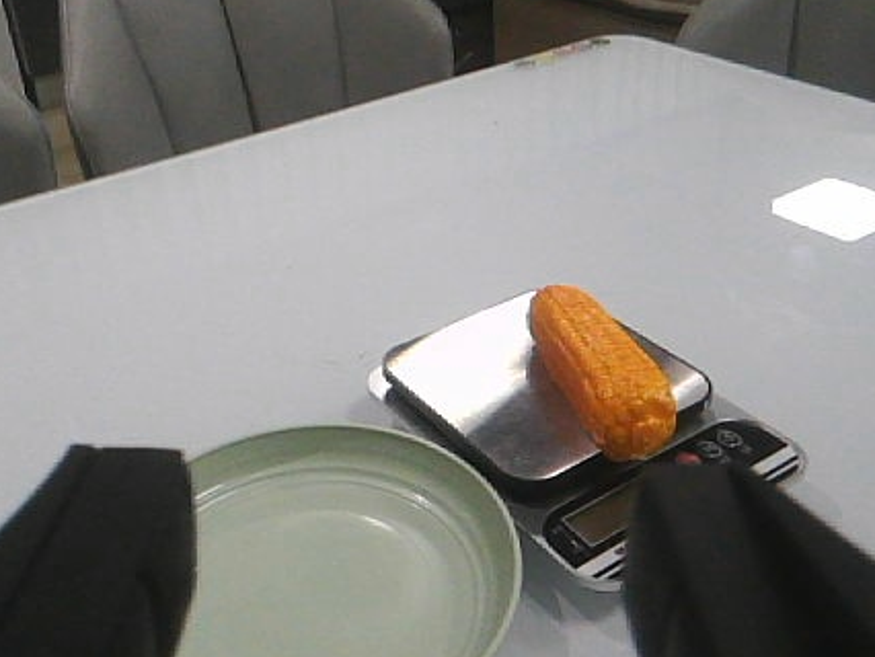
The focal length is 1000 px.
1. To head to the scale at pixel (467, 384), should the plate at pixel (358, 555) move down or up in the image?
Up
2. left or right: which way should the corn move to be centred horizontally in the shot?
Left
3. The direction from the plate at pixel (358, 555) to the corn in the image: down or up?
Up
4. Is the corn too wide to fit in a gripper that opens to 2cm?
Yes
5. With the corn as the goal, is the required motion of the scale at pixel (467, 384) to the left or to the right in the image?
Right
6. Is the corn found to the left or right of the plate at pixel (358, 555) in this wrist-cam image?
Right
